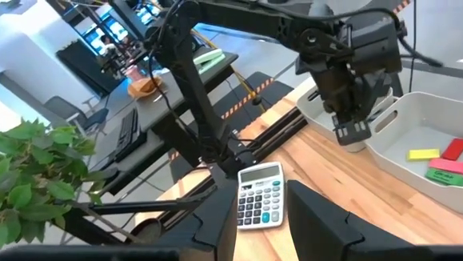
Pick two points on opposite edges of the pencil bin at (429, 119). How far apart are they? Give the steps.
Actual size ≈ 16.3 cm
Edge pixels: (426, 194), (448, 98)
Size in the image = √((448 − 426)² + (194 − 98)²) = 98 px
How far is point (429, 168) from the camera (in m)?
0.44
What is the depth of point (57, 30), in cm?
407.2
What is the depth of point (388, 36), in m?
0.35
